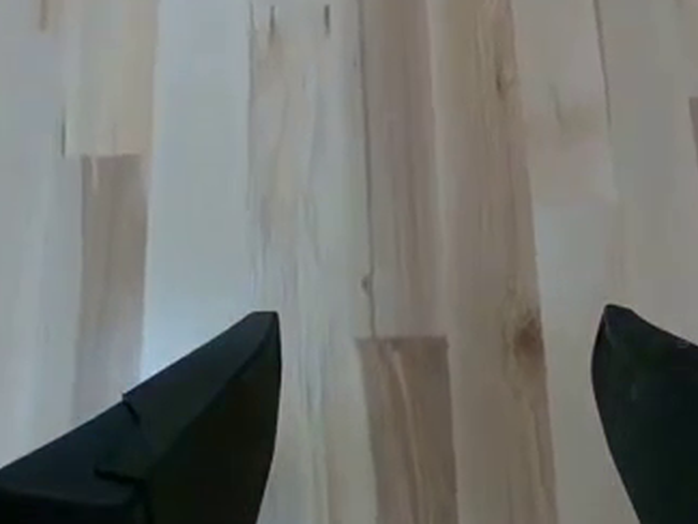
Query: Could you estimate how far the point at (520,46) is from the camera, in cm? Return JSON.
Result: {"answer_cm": 34.0}
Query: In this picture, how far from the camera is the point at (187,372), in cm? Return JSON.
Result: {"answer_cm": 8.4}
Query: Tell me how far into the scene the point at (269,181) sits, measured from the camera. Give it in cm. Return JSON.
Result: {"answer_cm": 31.7}
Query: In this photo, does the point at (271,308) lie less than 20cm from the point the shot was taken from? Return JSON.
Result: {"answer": false}
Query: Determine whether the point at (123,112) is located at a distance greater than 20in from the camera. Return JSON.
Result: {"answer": false}
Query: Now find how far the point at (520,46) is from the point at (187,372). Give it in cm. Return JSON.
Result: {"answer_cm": 30.2}
